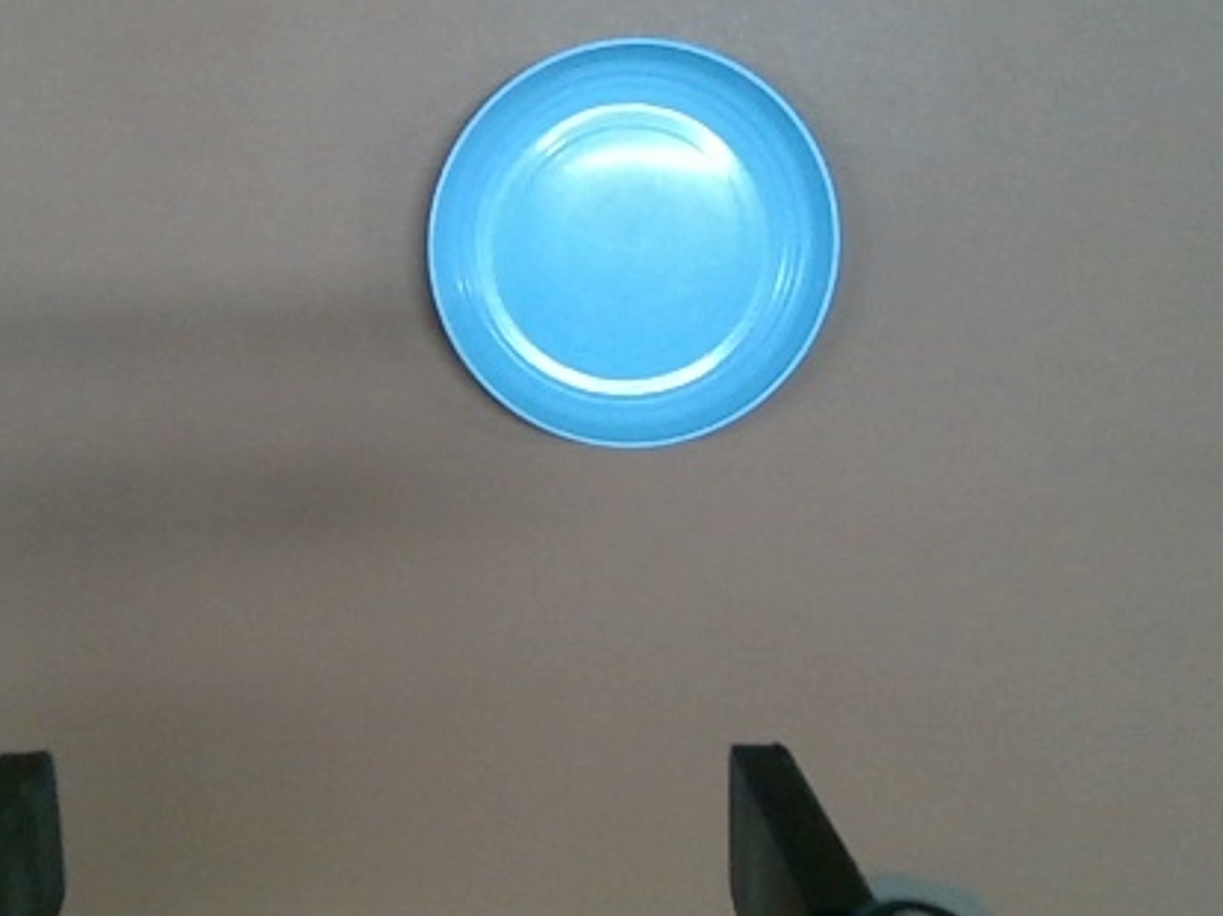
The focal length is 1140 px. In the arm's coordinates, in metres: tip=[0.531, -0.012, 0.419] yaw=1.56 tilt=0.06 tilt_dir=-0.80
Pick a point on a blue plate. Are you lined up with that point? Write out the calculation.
Blue plate: at (632, 234)
Where the gripper would land: (478, 337)
Offset right in the image ≈ 0.076 m
Offset up in the image ≈ 0.050 m
Image right, in the arm's axes = (cos(yaw), sin(yaw)) = (cos(1.56), sin(1.56)) = (0.011, 1.000)
Image up, in the arm's axes = (-sin(yaw), cos(yaw)) = (-1.000, 0.011)
Move = offset right × image right + offset up × image up = 0.076 × (0.011, 1.000) + 0.050 × (-1.000, 0.011) = (-0.049, 0.077) m
Goal = tip + move = (0.531, -0.012) + (-0.049, 0.077) = (0.482, 0.065) m
Length of the move = √((-0.049)² + 0.077²) = 0.091 m
Lined up (within 0.02 m)? 0.091 ≥ 0.02, so no
